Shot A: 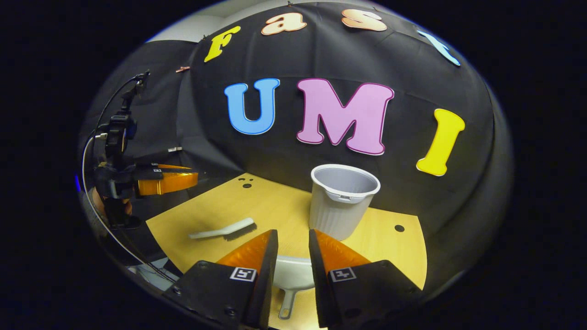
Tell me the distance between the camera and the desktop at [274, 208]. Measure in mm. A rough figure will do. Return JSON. {"estimate_mm": 655}
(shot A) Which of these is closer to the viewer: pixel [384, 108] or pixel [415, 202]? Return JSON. {"estimate": "pixel [384, 108]"}
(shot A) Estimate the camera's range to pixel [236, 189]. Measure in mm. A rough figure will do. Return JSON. {"estimate_mm": 798}
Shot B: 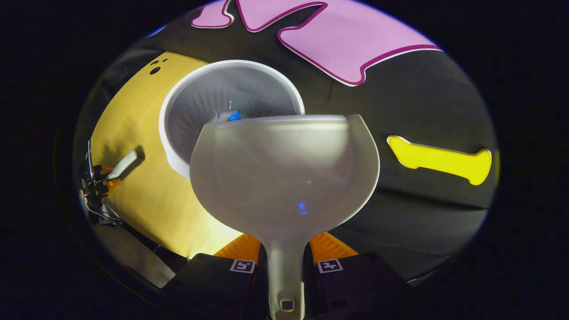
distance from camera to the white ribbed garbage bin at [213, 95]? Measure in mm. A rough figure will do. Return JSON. {"estimate_mm": 219}
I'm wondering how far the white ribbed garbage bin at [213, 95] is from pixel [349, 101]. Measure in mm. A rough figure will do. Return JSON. {"estimate_mm": 252}
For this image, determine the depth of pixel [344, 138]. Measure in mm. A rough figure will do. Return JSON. {"estimate_mm": 167}
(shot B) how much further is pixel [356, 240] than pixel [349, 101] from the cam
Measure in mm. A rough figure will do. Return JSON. {"estimate_mm": 395}
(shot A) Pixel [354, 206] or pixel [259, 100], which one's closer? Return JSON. {"estimate": "pixel [354, 206]"}
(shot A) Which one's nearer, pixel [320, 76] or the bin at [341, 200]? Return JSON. {"estimate": "bin at [341, 200]"}
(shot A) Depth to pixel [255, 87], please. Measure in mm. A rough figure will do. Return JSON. {"estimate_mm": 532}
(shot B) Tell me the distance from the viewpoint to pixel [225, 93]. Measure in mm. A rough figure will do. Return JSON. {"estimate_mm": 229}
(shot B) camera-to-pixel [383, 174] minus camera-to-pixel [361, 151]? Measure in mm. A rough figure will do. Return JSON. {"estimate_mm": 279}
